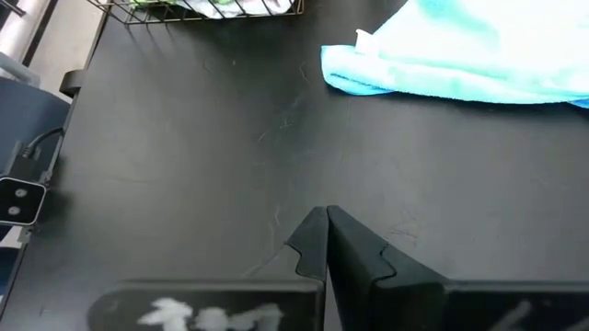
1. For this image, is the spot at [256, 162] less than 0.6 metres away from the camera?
yes
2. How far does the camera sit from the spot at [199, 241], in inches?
approximately 10.5 inches
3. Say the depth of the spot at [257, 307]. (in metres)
approximately 0.036 metres
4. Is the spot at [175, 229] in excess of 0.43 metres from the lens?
no
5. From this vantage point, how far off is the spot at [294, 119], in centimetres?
approximately 28.2 centimetres
